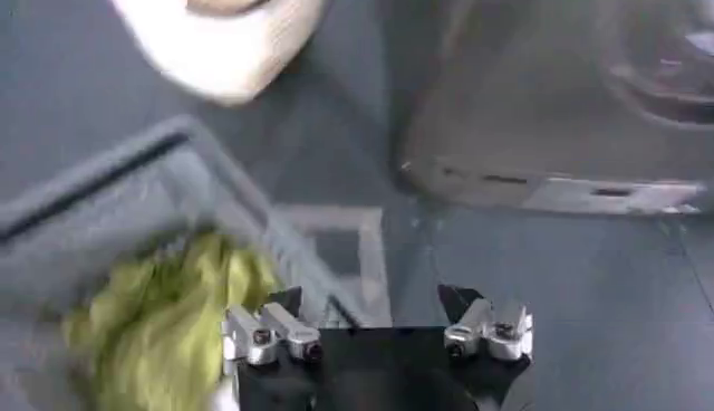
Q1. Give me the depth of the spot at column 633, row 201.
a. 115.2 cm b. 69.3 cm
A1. b

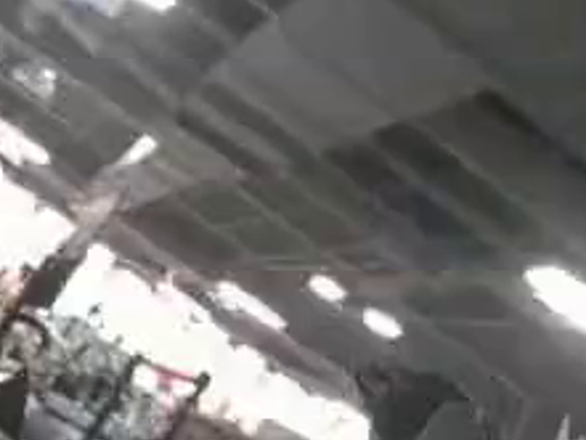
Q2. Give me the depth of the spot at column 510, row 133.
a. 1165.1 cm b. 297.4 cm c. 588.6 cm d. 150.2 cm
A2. c

